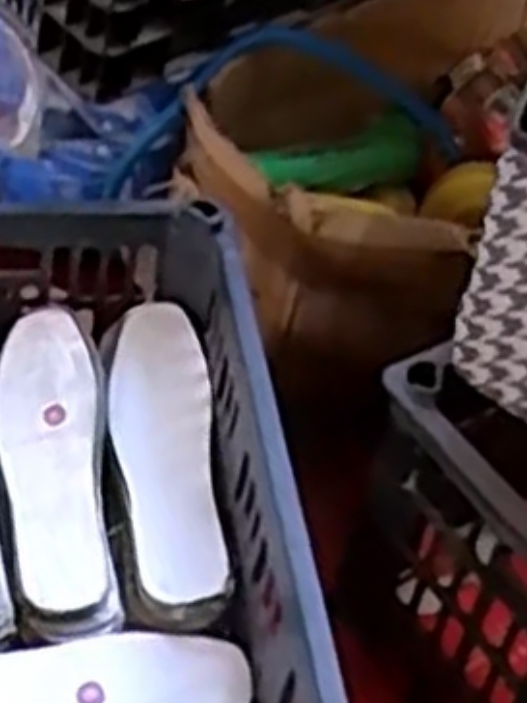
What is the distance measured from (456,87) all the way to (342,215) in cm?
32.7

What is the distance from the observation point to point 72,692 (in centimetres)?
72.3

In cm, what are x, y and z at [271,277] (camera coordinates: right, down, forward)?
(0.5, -5.5, 94.0)

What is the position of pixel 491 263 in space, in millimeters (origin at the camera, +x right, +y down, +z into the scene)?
(124, -49, 716)

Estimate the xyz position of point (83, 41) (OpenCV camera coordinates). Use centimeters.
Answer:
(-12.6, -21.8, 87.6)

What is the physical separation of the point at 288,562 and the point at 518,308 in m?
0.186

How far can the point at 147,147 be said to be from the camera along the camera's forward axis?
99.5 centimetres

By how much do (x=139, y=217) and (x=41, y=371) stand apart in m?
0.123

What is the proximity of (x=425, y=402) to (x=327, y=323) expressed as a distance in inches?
8.66

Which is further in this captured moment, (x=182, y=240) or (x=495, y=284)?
(x=182, y=240)

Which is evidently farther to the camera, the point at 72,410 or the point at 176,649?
the point at 72,410

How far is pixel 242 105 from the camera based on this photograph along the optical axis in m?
1.068

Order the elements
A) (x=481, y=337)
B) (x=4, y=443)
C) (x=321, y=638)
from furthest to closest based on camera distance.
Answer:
(x=4, y=443)
(x=481, y=337)
(x=321, y=638)

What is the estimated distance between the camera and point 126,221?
33.48 inches

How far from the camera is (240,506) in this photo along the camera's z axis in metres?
0.769

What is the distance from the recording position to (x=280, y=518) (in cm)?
70.8

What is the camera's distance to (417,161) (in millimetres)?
1100

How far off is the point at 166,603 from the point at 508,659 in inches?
8.28

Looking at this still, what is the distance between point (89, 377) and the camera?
2.771ft

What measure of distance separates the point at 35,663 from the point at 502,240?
0.349m

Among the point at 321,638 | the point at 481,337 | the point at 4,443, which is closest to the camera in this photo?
the point at 321,638

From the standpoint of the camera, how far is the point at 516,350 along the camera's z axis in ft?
2.403
